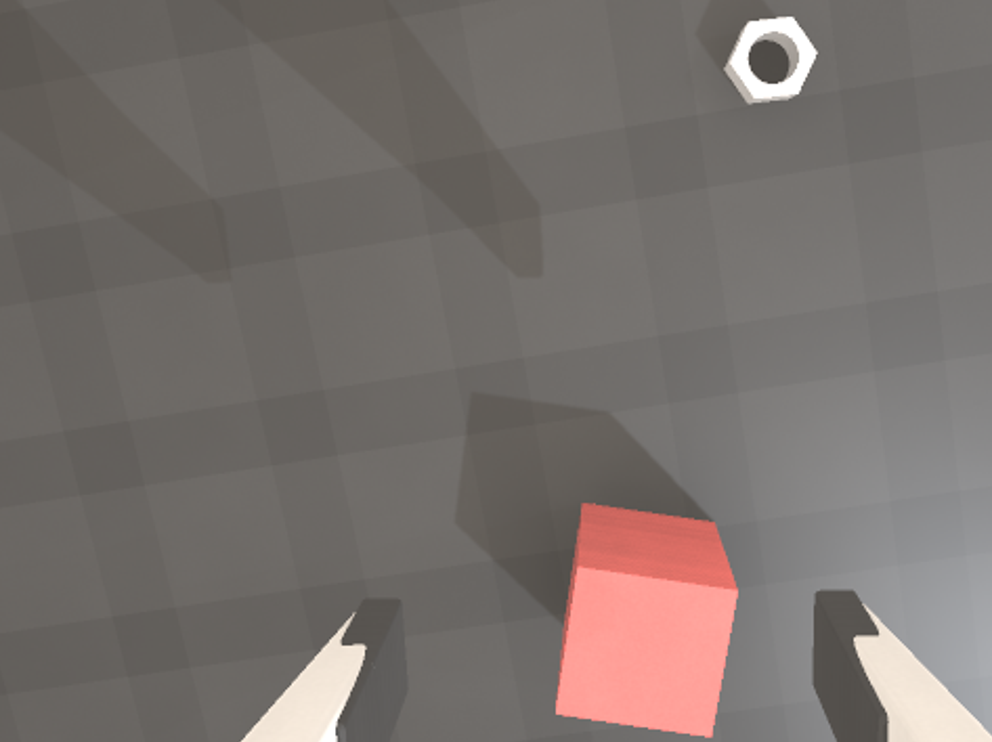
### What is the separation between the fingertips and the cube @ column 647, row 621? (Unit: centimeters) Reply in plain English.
Straight-line range from the fingertips to the cube @ column 647, row 621: 3.8 centimeters.

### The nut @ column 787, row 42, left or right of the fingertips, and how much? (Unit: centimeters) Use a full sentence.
The left-right offset of the nut @ column 787, row 42 with respect to the end effector is 3.9 centimeters right.

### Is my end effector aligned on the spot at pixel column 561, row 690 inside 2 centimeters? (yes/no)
No

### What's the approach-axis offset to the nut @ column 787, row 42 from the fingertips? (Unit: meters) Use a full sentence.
Counting only the direction the gripper points, the nut @ column 787, row 42 is ahead of the jaw tips by 0.065 meters.

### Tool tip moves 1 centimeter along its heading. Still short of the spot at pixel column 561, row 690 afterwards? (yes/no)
Yes

